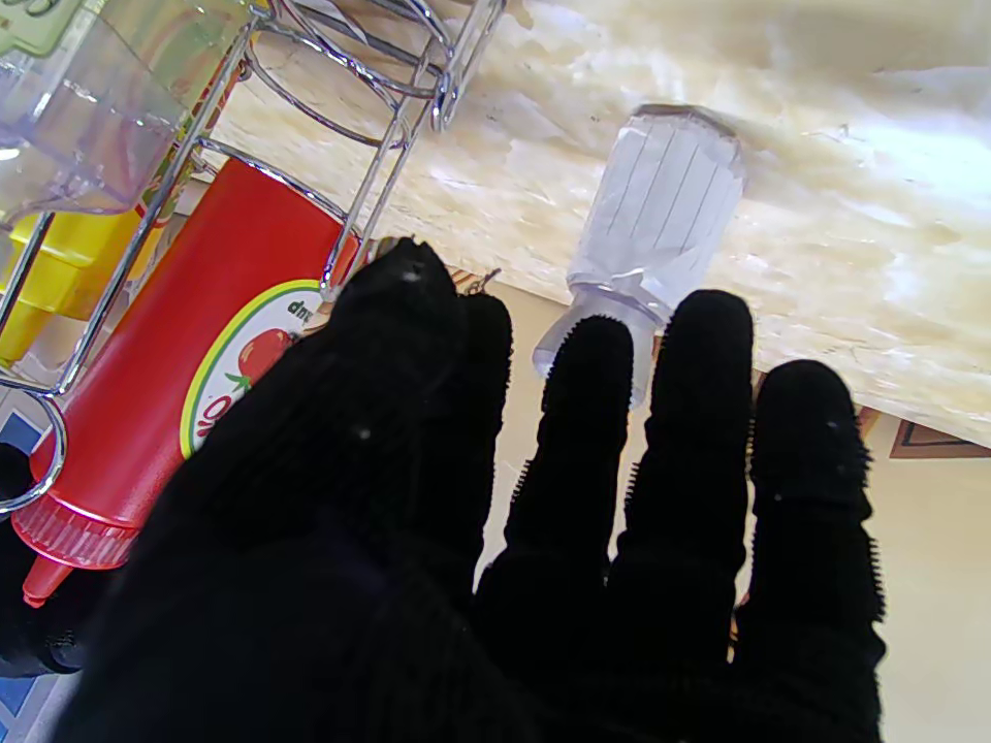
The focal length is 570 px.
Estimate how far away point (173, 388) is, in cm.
16.3
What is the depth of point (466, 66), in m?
0.194
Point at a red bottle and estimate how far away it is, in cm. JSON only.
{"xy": [123, 406], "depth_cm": 16.3}
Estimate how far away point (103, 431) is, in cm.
16.4
